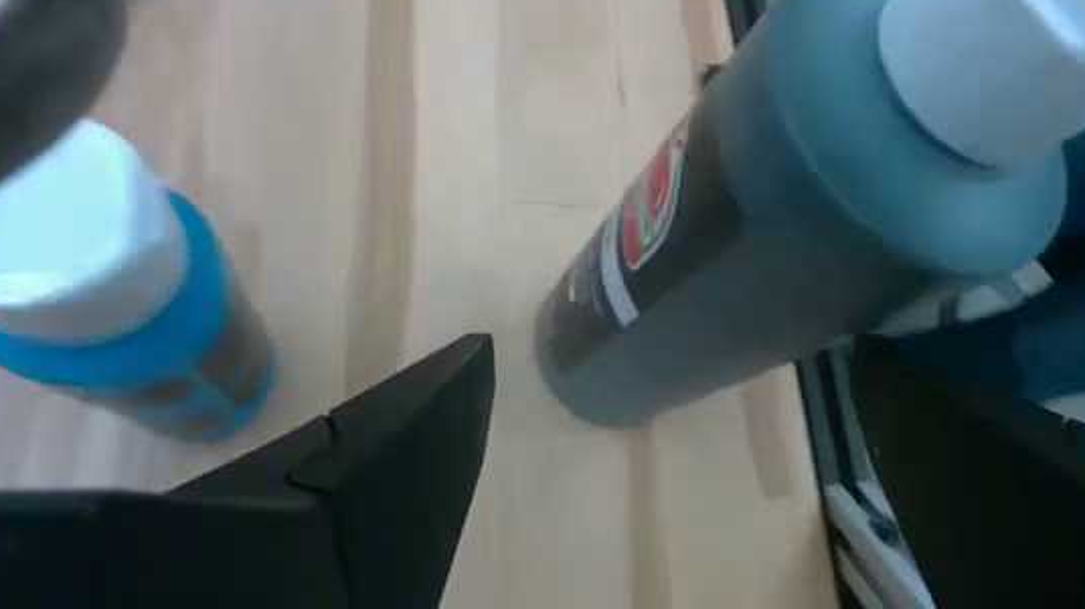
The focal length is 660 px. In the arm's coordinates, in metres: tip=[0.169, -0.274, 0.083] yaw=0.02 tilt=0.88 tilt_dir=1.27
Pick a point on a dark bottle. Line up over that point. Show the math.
Dark bottle: at (788, 227)
Going straight down, the gripper lands at: (549, 455)
Error right in the image ≈ -0.001 m
Error up in the image ≈ 0.009 m
Image right, in the arm's axes = (cos(yaw), sin(yaw)) = (cos(0.02), sin(0.02)) = (1.000, 0.020)
Image up, in the arm's axes = (-sin(yaw), cos(yaw)) = (-0.020, 1.000)
Move = error right · image right + error up · image up = -0.001 · (1.000, 0.020) + 0.009 · (-0.020, 1.000) = (-0.001, 0.009) m
Target = tip + move = (0.169, -0.274) + (-0.001, 0.009) = (0.168, -0.265) m
Distance to move = √((-0.001)² + 0.009²) = 0.009 m
Lined up before moving (within 0.02 m)? 0.009 < 0.02, so yes
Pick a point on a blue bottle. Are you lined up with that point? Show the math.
Blue bottle: at (116, 294)
Going straight down, the gripper lands at: (549, 455)
Error right in the image ≈ -0.081 m
Error up in the image ≈ 0.001 m
Image right, in the arm's axes = (cos(yaw), sin(yaw)) = (cos(0.02), sin(0.02)) = (1.000, 0.020)
Image up, in the arm's axes = (-sin(yaw), cos(yaw)) = (-0.020, 1.000)
Move = error right · image right + error up · image up = -0.081 · (1.000, 0.020) + 0.001 · (-0.020, 1.000) = (-0.081, -0.001) m
Target = tip + move = (0.169, -0.274) + (-0.081, -0.001) = (0.088, -0.275) m
Distance to move = √((-0.081)² + (-0.001)²) = 0.081 m
Lined up (within 0.02 m)? 0.081 ≥ 0.02, so no
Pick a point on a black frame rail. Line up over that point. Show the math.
Black frame rail: at (849, 486)
Going straight down, the gripper lands at: (549, 455)
Error right in the image ≈ 0.102 m
Error up in the image ≈ -0.004 m
Image right, in the arm's axes = (cos(yaw), sin(yaw)) = (cos(0.02), sin(0.02)) = (1.000, 0.020)
Image up, in the arm's axes = (-sin(yaw), cos(yaw)) = (-0.020, 1.000)
Move = error right · image right + error up · image up = 0.102 · (1.000, 0.020) + (-0.004) · (-0.020, 1.000) = (0.102, -0.002) m
Target = tip + move = (0.169, -0.274) + (0.102, -0.002) = (0.271, -0.276) m
Distance to move = √(0.102² + (-0.002)²) = 0.102 m
Lined up before moving (within 0.02 m)? 0.102 ≥ 0.02, so no
